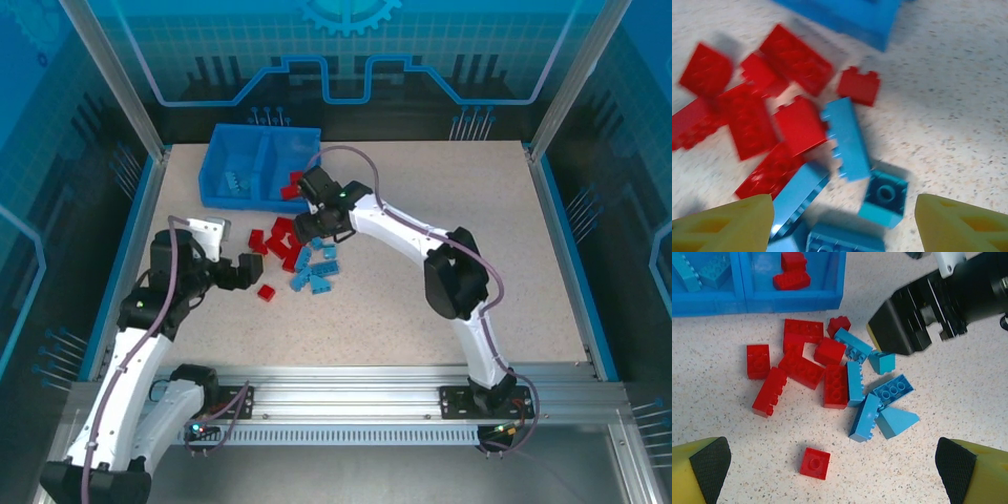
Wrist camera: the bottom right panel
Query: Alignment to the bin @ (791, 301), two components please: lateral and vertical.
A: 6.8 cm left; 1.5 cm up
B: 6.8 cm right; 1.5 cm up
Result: A
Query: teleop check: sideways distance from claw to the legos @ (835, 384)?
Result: 0.3 cm right
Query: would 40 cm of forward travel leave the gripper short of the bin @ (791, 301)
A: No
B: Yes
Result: A
